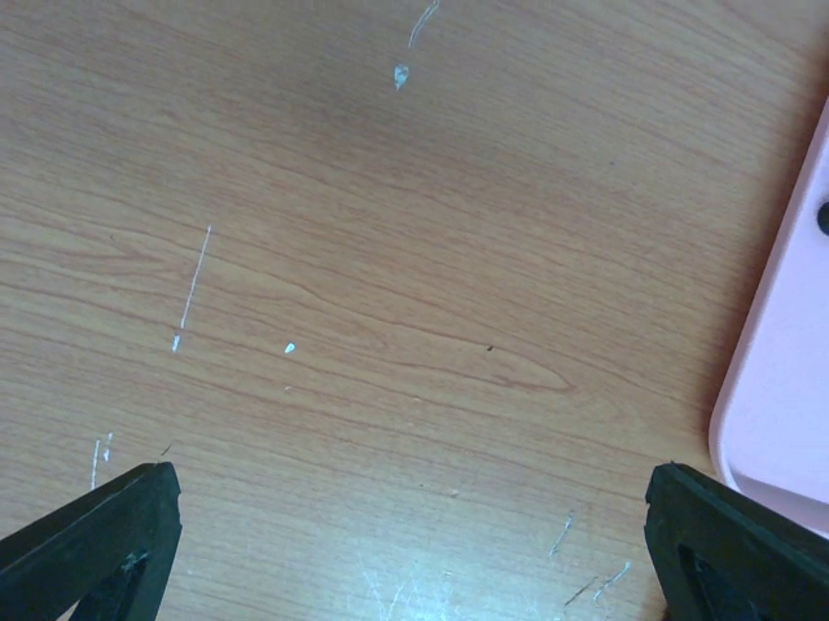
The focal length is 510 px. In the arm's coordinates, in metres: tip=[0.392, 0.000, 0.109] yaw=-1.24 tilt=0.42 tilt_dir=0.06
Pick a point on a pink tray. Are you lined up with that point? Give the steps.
Pink tray: at (770, 423)
Where the gripper would land: (383, 398)
Offset right in the image ≈ 0.157 m
Offset up in the image ≈ -0.015 m
Image right, in the arm's axes = (cos(yaw), sin(yaw)) = (cos(-1.24), sin(-1.24)) = (0.325, -0.946)
Image up, in the arm's axes = (-sin(yaw), cos(yaw)) = (0.946, 0.325)
Move = offset right × image right + offset up × image up = 0.157 × (0.325, -0.946) + (-0.015) × (0.946, 0.325) = (0.037, -0.153) m
New position = tip + move = (0.392, 0.000) + (0.037, -0.153) = (0.429, -0.153) m
Length of the move = √(0.037² + (-0.153)²) = 0.157 m
Lined up (within 0.02 m)? 0.157 ≥ 0.02, so no
